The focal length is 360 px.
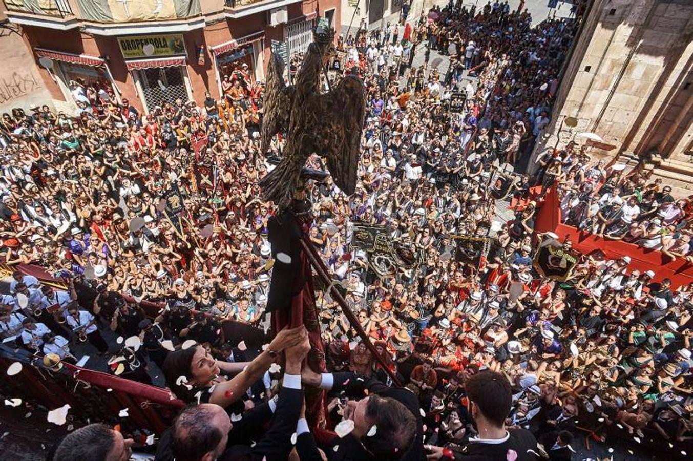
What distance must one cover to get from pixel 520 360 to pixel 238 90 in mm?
17488

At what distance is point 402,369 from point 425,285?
2757 mm

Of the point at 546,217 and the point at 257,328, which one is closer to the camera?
the point at 257,328

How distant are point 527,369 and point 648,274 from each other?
4461 millimetres

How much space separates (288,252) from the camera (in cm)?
248

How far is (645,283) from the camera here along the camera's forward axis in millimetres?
8664

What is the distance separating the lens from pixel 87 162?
11250 millimetres

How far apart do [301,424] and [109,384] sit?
112 inches

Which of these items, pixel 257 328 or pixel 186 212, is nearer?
pixel 257 328

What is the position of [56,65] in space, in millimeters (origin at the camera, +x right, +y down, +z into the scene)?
(-13449, -7649, 16516)

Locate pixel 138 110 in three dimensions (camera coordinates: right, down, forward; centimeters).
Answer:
(-988, -570, 1694)

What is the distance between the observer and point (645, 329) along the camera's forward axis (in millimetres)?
7645

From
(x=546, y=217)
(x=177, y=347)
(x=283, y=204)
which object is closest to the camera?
(x=283, y=204)

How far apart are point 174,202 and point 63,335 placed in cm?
404

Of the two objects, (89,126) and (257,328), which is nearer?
(257,328)

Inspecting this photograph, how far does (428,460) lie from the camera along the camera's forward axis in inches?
116

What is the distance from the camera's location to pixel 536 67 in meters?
20.8

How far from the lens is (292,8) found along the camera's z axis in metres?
21.2

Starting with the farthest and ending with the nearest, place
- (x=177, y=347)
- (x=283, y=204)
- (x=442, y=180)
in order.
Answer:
(x=442, y=180) > (x=177, y=347) > (x=283, y=204)

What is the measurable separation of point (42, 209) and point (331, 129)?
10020 mm

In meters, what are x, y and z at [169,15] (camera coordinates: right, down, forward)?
(-7.52, -9.13, 15.12)

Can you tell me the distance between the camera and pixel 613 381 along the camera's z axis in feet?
22.3

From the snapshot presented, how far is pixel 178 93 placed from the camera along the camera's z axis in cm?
1778
